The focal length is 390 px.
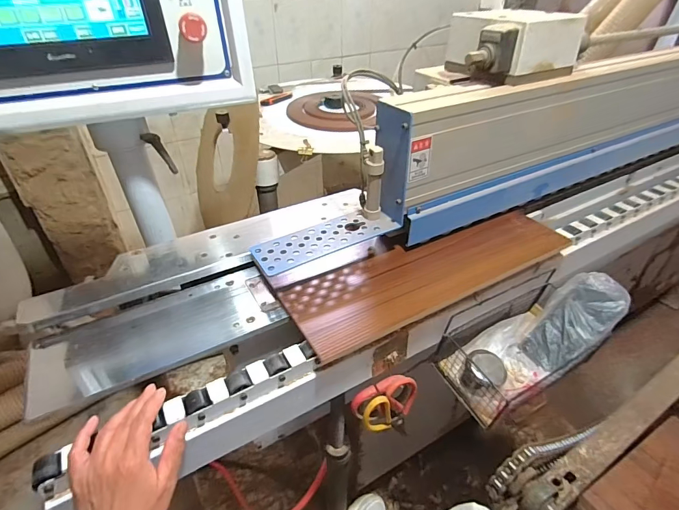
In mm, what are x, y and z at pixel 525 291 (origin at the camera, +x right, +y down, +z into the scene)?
(333, 65, 696)

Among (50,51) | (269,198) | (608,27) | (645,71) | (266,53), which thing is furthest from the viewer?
(266,53)

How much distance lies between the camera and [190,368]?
5.201 ft

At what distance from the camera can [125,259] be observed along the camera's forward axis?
2.059 ft

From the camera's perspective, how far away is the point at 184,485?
4.037 feet

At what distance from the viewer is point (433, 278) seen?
0.613 metres

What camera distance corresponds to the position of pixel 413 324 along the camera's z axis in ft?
1.892

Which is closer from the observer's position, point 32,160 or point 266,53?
point 32,160

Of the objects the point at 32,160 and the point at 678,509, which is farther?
the point at 32,160

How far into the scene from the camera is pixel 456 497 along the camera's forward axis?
1234 millimetres

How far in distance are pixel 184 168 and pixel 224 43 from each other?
1.772 meters

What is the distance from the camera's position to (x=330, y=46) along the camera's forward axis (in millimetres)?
2319

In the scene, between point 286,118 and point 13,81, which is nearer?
point 13,81

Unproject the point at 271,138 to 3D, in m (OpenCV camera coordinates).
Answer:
(-0.200, -0.342, 1.145)

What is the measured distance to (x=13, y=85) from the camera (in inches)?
20.22

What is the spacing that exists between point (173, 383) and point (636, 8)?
2237 millimetres

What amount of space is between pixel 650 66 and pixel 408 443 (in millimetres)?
1232

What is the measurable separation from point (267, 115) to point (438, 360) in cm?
98.5

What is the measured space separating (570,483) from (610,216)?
1.642 ft

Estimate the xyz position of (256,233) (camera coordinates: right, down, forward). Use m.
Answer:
(-0.148, -0.039, 0.695)

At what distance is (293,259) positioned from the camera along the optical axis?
56.5 cm

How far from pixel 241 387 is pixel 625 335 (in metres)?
1.928

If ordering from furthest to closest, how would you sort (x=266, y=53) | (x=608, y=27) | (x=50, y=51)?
(x=266, y=53)
(x=608, y=27)
(x=50, y=51)
